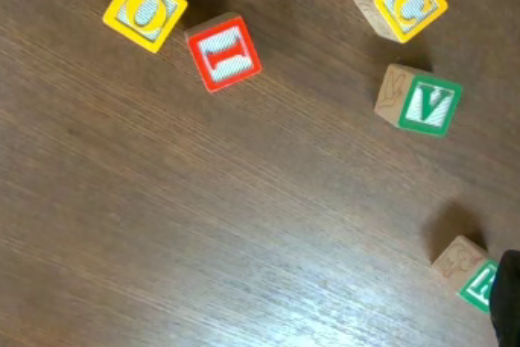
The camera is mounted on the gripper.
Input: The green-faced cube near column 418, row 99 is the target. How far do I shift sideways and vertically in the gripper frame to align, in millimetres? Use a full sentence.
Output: To line the gripper up with the green-faced cube near column 418, row 99 in its own frame, it should move 107 millimetres to the right and 35 millimetres down.
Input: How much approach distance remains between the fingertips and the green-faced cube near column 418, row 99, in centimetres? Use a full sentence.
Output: In the pointing direction, the distance still to close between the jaws and the green-faced cube near column 418, row 99 is 17.0 centimetres.
